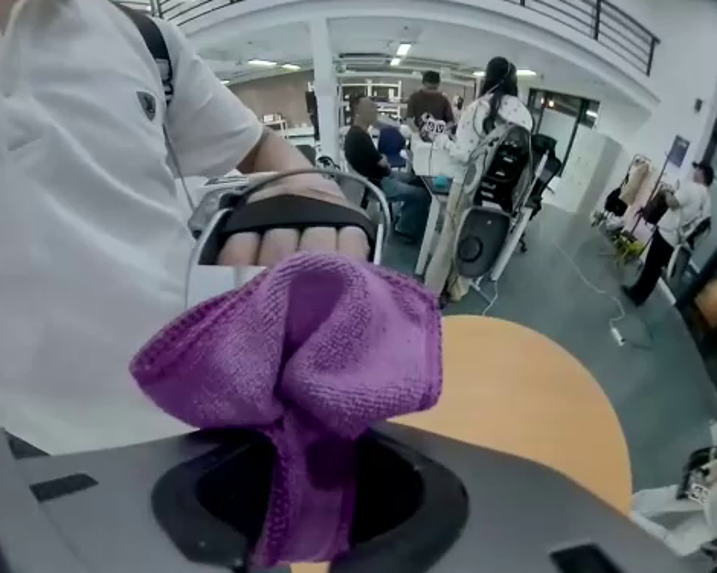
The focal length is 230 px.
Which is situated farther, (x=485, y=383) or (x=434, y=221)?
(x=434, y=221)

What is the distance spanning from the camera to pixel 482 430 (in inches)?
19.12

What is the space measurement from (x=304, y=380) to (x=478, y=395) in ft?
2.086

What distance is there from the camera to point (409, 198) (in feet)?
6.389

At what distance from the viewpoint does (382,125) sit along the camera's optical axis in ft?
9.352

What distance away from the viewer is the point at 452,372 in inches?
23.40

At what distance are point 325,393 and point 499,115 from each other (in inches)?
54.95

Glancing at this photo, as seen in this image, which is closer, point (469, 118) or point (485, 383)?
point (485, 383)

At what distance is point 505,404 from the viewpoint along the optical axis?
534 mm

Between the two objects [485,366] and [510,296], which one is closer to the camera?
[485,366]

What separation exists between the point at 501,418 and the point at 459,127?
1293 mm

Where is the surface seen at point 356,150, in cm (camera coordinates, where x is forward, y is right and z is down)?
(173.9, 1.0, -110.6)

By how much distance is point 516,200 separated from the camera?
46.06 inches

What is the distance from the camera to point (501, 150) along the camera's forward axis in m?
1.027

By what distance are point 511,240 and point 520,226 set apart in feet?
0.450

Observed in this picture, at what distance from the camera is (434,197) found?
151.4cm

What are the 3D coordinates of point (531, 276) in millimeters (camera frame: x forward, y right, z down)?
(2059, 1698, -111)
